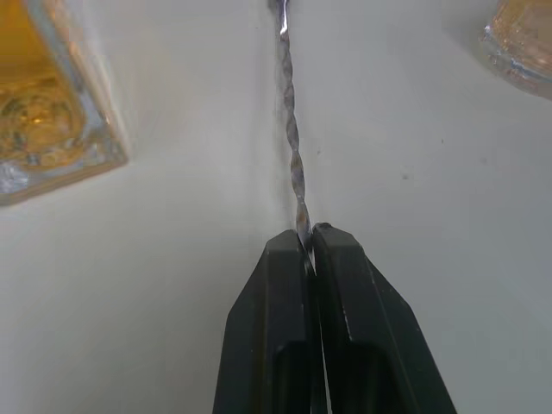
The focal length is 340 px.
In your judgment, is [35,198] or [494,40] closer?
[35,198]

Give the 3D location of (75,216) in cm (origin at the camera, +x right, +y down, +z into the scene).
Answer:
(-7.4, 0.4, 12.6)

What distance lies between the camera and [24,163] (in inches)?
4.57

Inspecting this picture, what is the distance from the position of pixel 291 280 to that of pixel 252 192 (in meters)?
0.066

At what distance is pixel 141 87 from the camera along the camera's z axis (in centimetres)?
16.4

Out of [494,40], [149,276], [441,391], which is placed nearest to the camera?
[441,391]

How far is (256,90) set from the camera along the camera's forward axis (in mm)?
158

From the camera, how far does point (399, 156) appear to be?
0.463 ft

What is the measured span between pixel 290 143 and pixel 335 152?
0.74 inches

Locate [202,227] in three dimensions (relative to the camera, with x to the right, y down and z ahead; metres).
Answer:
(-0.026, 0.008, 0.122)

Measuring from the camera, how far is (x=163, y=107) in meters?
0.156

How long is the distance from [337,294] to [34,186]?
116 mm

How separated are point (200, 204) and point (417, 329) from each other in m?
0.088

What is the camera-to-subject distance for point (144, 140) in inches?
5.73

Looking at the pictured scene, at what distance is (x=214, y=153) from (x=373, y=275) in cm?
9.1

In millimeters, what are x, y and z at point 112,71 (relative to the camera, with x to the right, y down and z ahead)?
(-82, -67, 171)

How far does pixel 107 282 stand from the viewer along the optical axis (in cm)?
11.2

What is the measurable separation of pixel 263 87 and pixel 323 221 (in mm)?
74

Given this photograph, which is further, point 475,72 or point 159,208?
point 475,72

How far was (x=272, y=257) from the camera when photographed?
7.5 cm

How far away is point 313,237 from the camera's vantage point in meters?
0.091

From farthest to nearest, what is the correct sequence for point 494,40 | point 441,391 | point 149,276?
point 494,40 > point 149,276 > point 441,391

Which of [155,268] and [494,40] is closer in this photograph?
[155,268]
